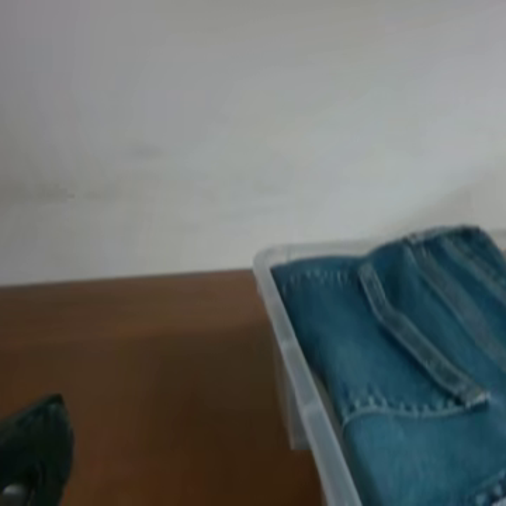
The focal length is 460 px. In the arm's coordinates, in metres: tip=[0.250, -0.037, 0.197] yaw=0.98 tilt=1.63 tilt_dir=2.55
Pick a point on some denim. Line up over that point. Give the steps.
Denim: pixel (433, 335)
Where the gripper would land: below the picture
Offset right in the picture: about 0.086 m
Offset up in the picture: about 0.162 m
Picture right, in the arm's axes = (cos(yaw), sin(yaw)) = (cos(0.98), sin(0.98)) = (0.557, 0.830)
Picture up, in the arm's axes = (-sin(yaw), cos(yaw)) = (-0.830, 0.557)
Move = offset right * picture right + offset up * picture up = 0.086 * (0.557, 0.830) + 0.162 * (-0.830, 0.557) = (-0.087, 0.162) m
Target = tip + move = (0.250, -0.037) + (-0.087, 0.162) = (0.163, 0.125) m
Distance to move = sqrt((-0.087)^2 + 0.162^2) = 0.184 m
Lined up before the move (within 0.02 m)? 0.184 >= 0.02, so no
